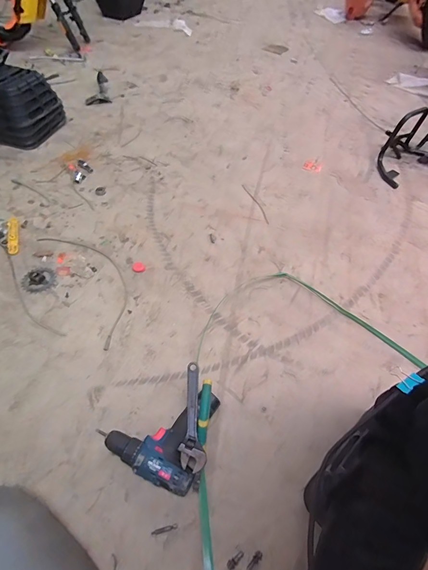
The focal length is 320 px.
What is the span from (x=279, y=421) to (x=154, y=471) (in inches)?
10.90

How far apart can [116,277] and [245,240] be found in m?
0.41

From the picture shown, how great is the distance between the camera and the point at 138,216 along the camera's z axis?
1.05 metres

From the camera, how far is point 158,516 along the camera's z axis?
587 millimetres

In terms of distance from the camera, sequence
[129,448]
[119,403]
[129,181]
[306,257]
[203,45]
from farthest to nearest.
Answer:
[203,45]
[129,181]
[306,257]
[119,403]
[129,448]

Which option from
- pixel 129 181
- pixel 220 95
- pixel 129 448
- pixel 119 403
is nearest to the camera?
pixel 129 448

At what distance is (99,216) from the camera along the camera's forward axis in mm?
1037

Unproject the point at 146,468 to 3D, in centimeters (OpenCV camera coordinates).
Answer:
(-12.3, 33.6, 59.2)

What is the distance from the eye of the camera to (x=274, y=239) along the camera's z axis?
1018 millimetres

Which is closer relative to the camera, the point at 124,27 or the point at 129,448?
the point at 129,448

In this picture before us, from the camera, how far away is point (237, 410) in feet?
2.31

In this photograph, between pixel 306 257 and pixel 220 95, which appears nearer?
pixel 306 257

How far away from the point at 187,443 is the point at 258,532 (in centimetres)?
19.5

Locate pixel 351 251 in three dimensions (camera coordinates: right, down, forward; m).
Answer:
(0.429, -0.104, 1.007)

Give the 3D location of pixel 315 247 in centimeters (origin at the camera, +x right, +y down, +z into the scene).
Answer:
(31.6, -11.8, 101.2)

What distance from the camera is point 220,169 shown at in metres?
1.22

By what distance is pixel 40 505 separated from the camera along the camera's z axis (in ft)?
1.86

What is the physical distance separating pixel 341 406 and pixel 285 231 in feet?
1.79

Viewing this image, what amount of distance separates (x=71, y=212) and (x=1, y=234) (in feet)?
0.68

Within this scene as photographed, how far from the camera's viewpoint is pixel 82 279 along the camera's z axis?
0.88 metres

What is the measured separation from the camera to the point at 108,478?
24.39 inches

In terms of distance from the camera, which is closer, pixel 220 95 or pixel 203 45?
pixel 220 95

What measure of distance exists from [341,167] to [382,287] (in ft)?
1.94
